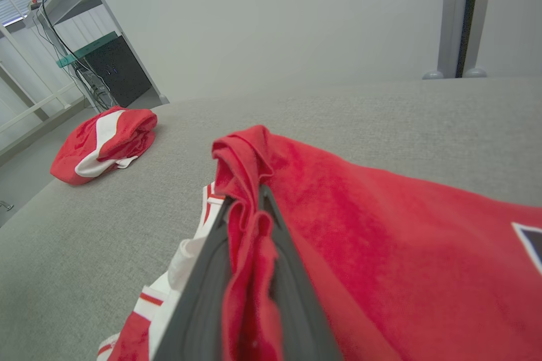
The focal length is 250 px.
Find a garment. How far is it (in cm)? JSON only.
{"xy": [113, 137], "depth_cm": 34.4}
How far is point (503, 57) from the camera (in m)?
0.415
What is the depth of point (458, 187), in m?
0.156
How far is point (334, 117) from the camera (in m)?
0.270
